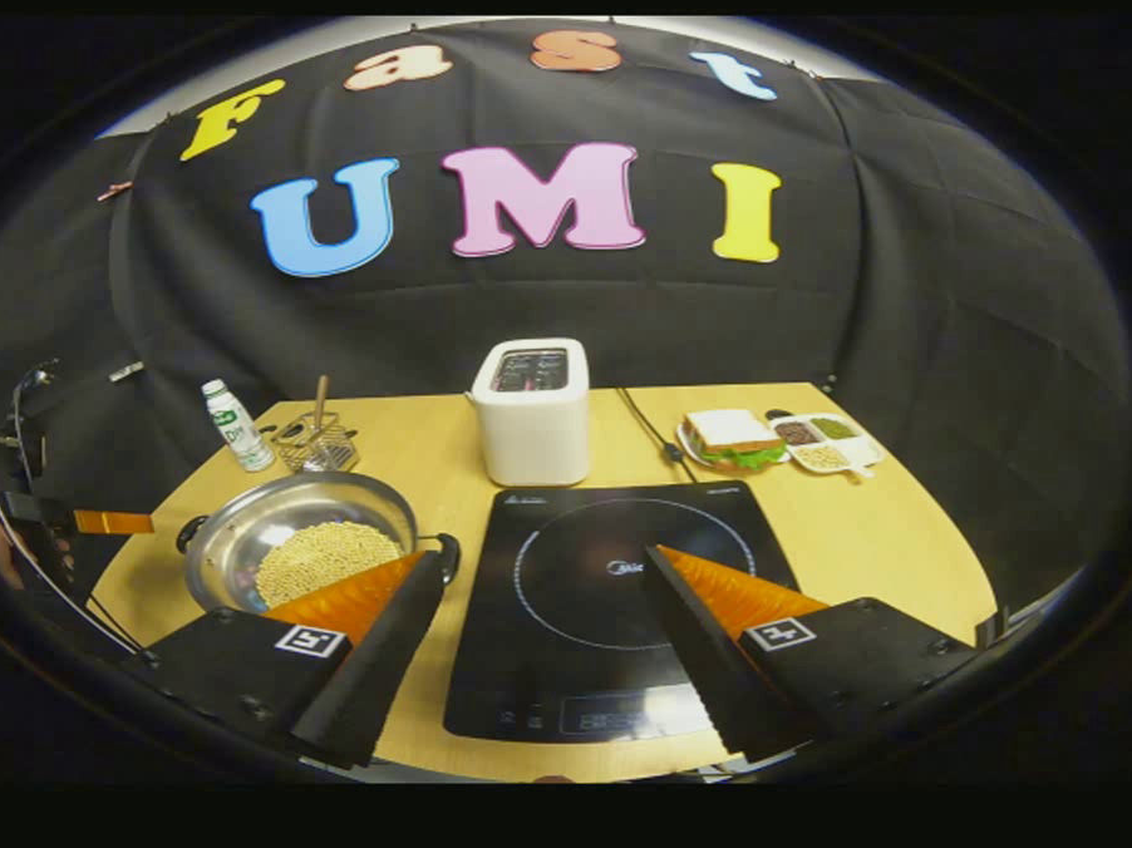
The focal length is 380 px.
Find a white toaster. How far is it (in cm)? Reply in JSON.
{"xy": [531, 410], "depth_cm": 38.7}
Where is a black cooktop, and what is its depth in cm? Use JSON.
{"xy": [613, 601], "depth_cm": 26.2}
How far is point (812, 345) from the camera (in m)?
0.694
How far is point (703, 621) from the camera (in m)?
0.083
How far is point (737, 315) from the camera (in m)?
0.673
